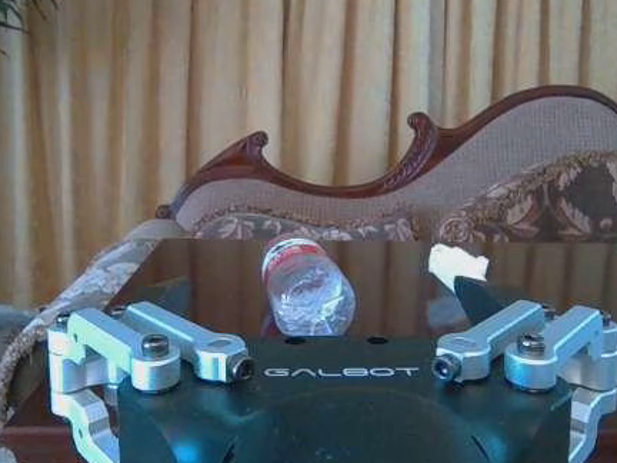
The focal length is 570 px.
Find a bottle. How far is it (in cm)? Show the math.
Pixel: (307, 285)
Edge pixels: (266, 287), (352, 287)
Size in pixels = 352 - 266 = 86 px
True size ≈ 7.0 cm
Depth = focal length · true size / size in pixels = 570 · 7.0 / 86 = 46.4 cm
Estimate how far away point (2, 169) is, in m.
2.413
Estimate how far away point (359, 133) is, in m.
2.501
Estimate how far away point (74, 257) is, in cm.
244.6
